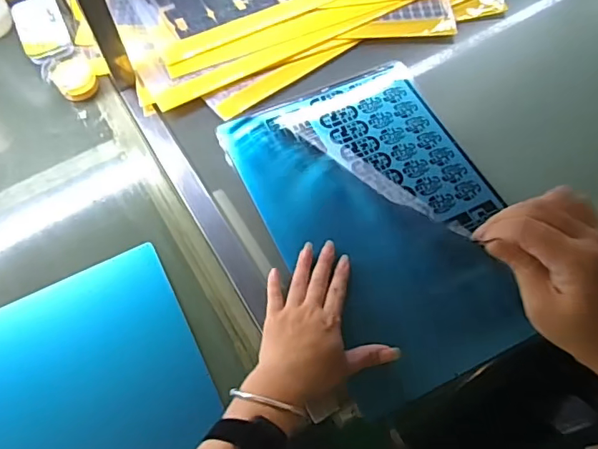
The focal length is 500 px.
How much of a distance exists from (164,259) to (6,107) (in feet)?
1.428

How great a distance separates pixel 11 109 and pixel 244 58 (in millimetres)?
396

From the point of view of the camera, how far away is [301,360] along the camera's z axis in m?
0.457

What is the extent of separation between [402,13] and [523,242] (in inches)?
20.59

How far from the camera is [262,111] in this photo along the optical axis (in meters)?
0.674

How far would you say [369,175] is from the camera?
62.7 cm

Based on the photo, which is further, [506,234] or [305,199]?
[305,199]

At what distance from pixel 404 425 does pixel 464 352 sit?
569 millimetres

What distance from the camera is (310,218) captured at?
23.60 inches

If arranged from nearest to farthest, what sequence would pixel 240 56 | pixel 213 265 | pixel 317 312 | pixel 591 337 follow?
pixel 591 337 < pixel 317 312 < pixel 213 265 < pixel 240 56

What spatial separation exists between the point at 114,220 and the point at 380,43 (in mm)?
452

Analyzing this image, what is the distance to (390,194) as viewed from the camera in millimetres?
608

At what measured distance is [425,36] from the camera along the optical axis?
73.6 centimetres

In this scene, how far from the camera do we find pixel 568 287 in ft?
1.095

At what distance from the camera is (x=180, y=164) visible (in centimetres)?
63.6

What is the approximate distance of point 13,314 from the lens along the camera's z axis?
0.540 metres

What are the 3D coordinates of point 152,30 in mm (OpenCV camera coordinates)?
(-212, -281, 724)

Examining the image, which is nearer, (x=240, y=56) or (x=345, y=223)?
(x=345, y=223)

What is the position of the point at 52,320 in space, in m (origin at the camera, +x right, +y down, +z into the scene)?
(-0.271, 0.106, 0.552)

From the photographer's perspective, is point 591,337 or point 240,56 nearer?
point 591,337

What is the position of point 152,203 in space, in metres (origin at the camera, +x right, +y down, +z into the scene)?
(-0.180, -0.026, 0.612)

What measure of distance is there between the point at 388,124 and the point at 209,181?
24.7 cm

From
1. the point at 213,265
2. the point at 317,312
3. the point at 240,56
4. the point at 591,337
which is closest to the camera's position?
the point at 591,337
